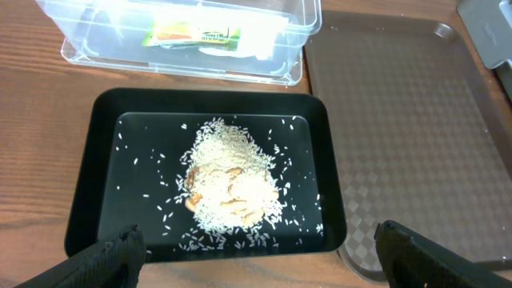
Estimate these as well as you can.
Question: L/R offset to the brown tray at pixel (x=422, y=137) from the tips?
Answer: right: 23.9 centimetres

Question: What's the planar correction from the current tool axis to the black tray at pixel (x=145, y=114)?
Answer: left: 14.2 centimetres, down: 3.8 centimetres

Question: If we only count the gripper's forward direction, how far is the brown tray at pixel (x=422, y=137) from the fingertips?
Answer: around 27.2 centimetres

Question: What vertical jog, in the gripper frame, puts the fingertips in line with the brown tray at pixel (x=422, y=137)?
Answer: down: 8.4 centimetres

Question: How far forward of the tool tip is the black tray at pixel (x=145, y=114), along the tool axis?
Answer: around 23.9 centimetres

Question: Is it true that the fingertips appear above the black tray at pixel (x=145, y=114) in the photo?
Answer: no

